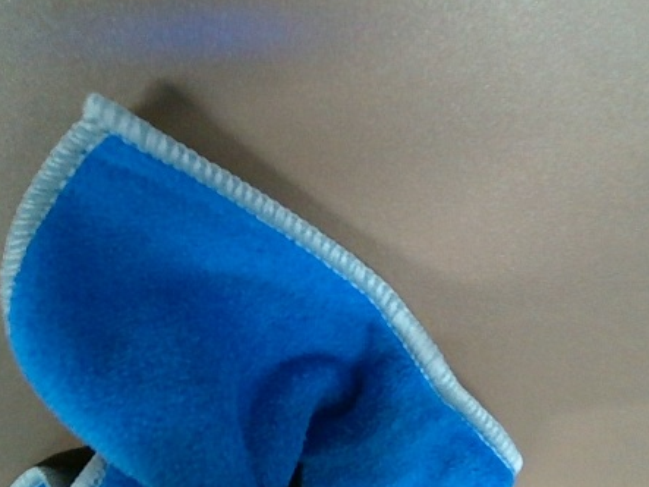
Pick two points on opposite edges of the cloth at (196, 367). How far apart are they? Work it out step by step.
Actual size ≈ 13.0 cm
Opposite edges: (8, 337), (490, 416)
Size in the image = √((490 − 8)² + (416 − 337)²) = 488 px
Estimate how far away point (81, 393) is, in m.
0.12
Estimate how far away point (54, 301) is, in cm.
12.7
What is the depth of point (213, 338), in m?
0.13
